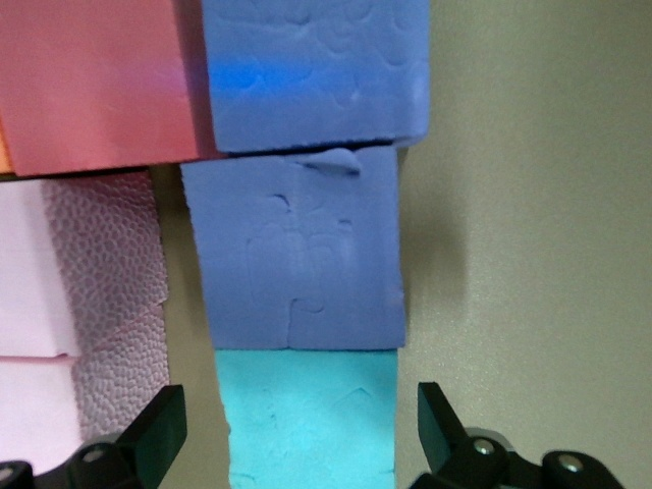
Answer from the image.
The sideways correction needed to align the end effector with the light blue block is 0.5 centimeters right.
